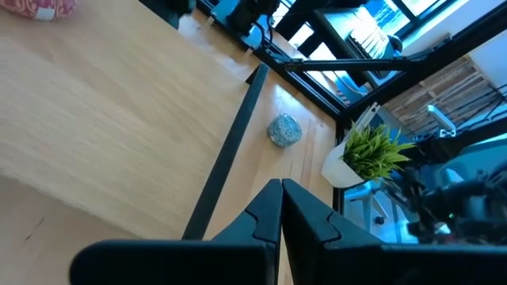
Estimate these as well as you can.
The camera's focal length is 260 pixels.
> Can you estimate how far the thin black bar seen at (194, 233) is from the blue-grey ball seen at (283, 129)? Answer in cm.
35.5 cm
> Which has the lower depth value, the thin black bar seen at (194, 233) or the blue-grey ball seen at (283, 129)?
The thin black bar
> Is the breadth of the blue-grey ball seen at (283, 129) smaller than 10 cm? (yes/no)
Yes
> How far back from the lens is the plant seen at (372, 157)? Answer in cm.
46.4 cm
